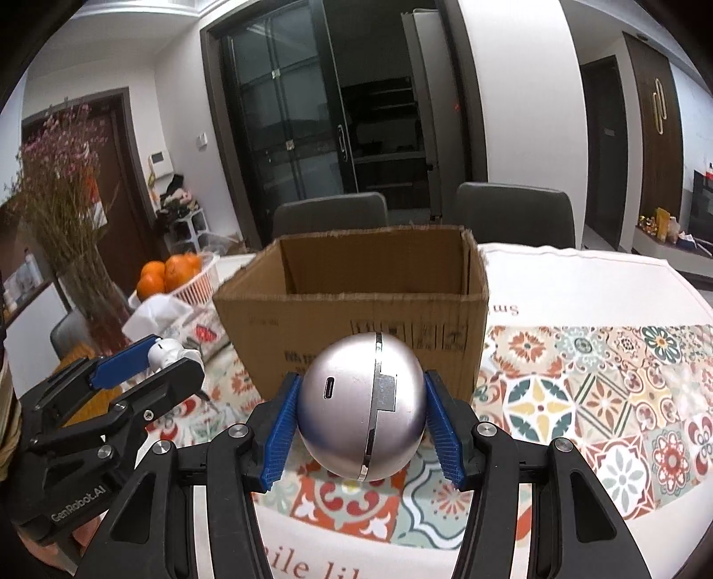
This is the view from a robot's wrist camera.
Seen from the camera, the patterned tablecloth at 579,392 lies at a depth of 23.1 centimetres.
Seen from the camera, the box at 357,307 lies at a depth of 18.3 centimetres.
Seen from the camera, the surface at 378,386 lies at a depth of 9.1 centimetres.
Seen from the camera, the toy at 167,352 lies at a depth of 12.1 centimetres.
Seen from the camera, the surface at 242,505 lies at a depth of 4.7 centimetres.
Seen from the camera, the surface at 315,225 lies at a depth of 75.7 centimetres.
